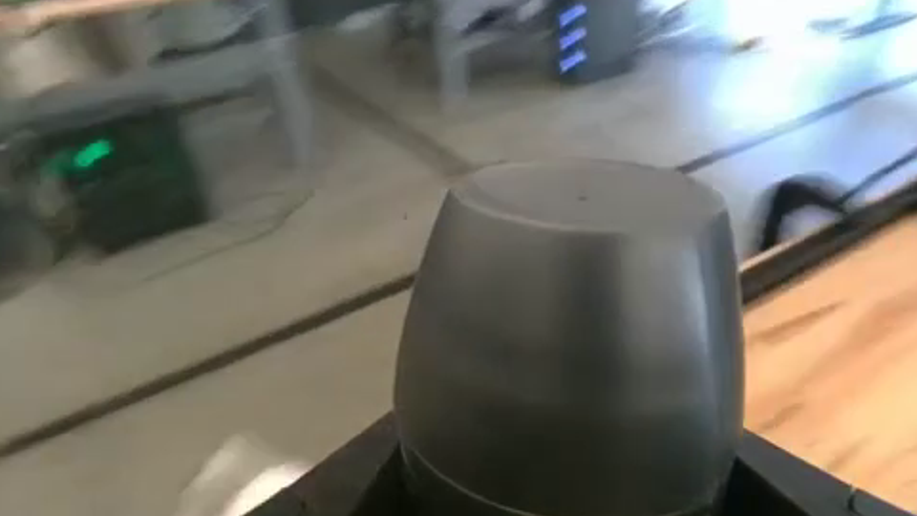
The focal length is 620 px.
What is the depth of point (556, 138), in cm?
303.0
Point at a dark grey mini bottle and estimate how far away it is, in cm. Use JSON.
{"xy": [570, 360], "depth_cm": 6.9}
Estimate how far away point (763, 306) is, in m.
0.54
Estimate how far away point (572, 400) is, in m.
0.07
